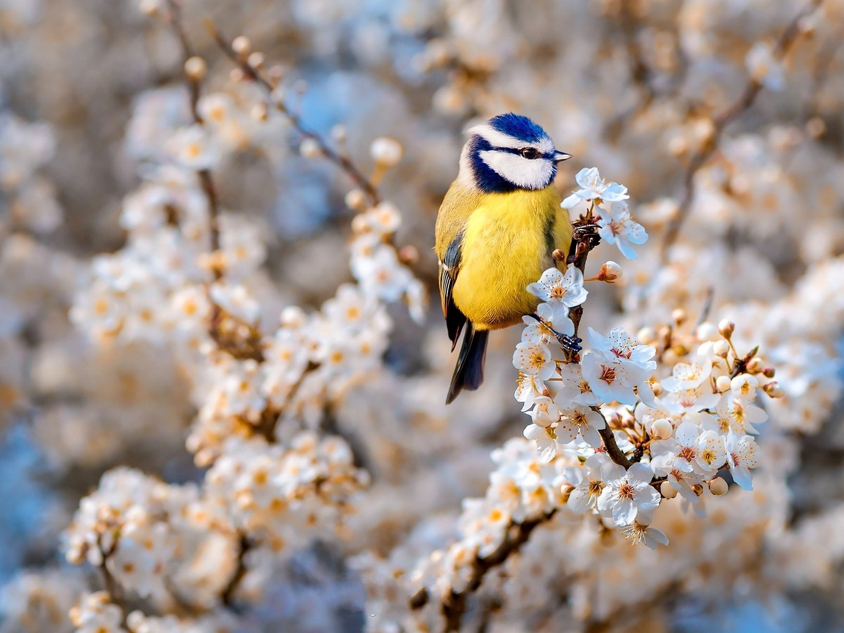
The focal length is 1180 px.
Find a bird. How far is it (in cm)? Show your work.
Location: (497, 236)
Endpoints: (449, 403), (523, 117)
Span in the image = √((523 - 449)² + (403 - 117)²) = 295 px
Real span ≈ 10.5 cm
Distance from the camera = focal length · real span / span in the image = 1180 · 10.5 / 295 = 42.0 cm
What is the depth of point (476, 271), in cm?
41.4
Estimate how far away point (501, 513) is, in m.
0.554
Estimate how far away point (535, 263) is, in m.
0.406
